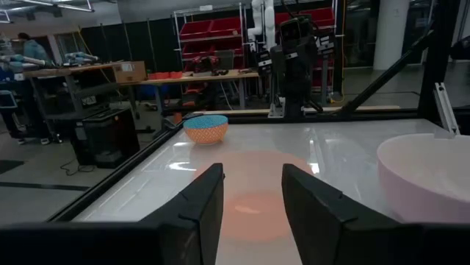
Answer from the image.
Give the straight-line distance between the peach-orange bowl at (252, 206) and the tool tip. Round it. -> 11 in.
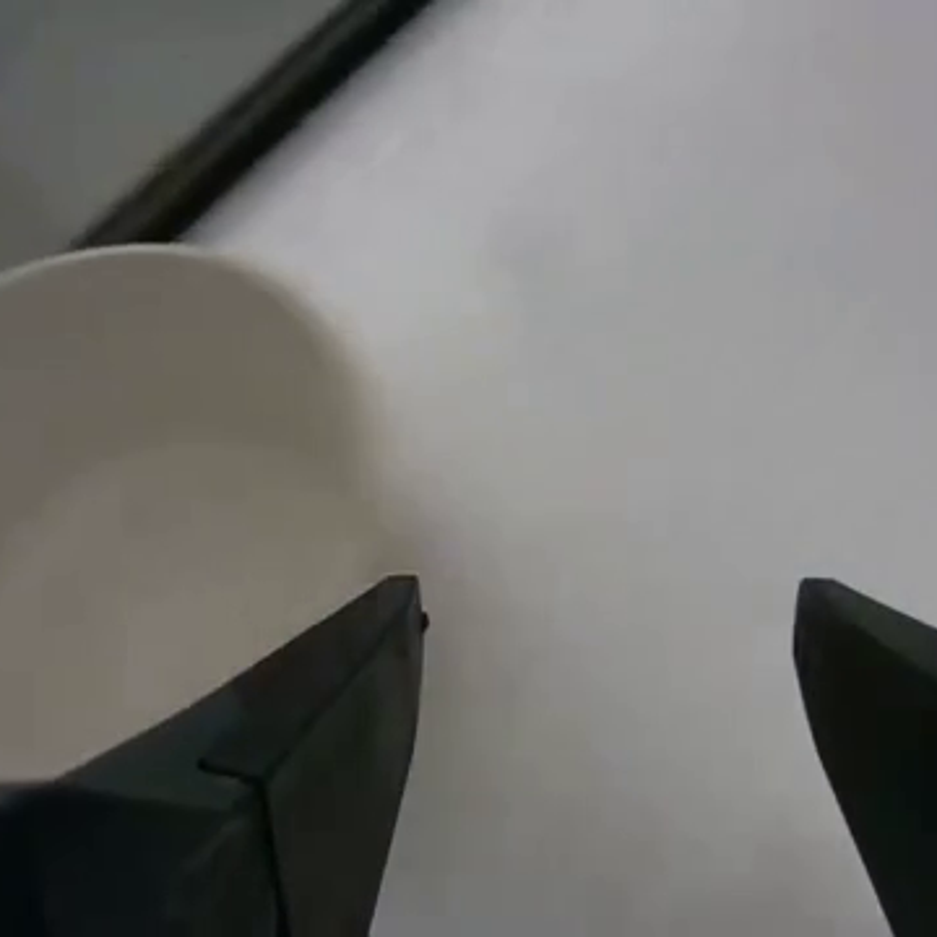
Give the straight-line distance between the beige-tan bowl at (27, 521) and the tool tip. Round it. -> 9 in.
